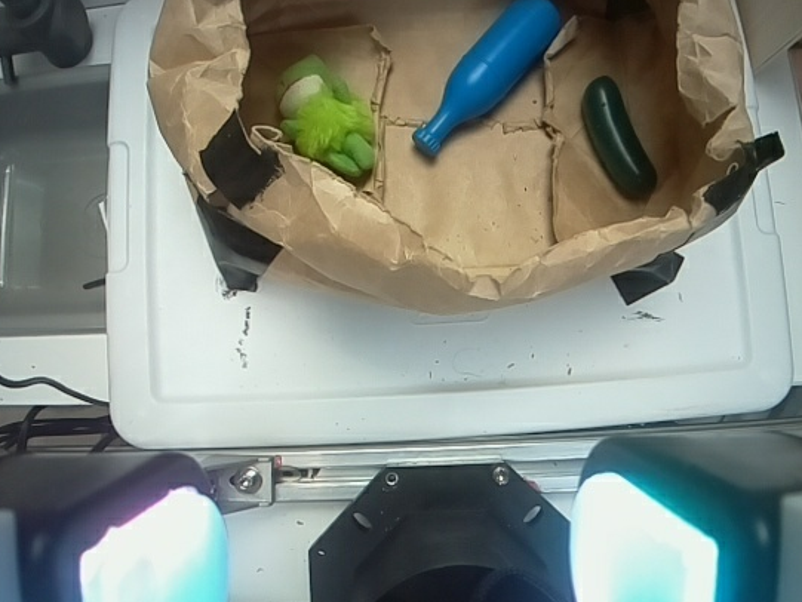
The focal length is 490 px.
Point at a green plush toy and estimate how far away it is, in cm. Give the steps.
Location: (326, 122)
Edge pixels: (281, 77), (371, 167)
Size in pixels = sqrt((371 - 281)^2 + (167 - 77)^2) = 127 px
Physical size: about 7.2 cm
Distance = focal length * physical size / size in pixels = 490 * 7.2 / 127 = 27.8 cm
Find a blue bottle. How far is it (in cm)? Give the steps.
Location: (501, 58)
Edge pixels: (419, 149), (550, 3)
Size in pixels = sqrt((550 - 419)^2 + (149 - 3)^2) = 196 px
Physical size: about 11.2 cm
Distance = focal length * physical size / size in pixels = 490 * 11.2 / 196 = 28.0 cm
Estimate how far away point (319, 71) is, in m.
0.269
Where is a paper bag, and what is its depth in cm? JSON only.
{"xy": [504, 221], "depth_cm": 29.0}
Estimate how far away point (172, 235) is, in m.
0.293
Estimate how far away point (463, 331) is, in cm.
28.3
